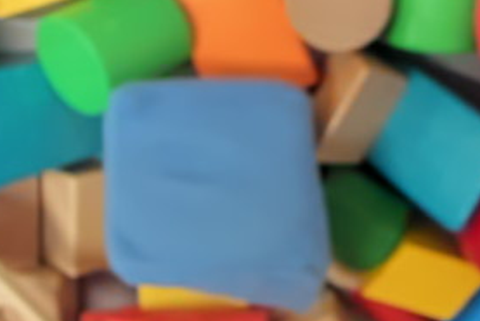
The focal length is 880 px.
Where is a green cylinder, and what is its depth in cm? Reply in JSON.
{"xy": [122, 35], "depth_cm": 33.3}
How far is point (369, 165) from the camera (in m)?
0.40
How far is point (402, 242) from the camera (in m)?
0.37
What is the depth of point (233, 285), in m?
0.31
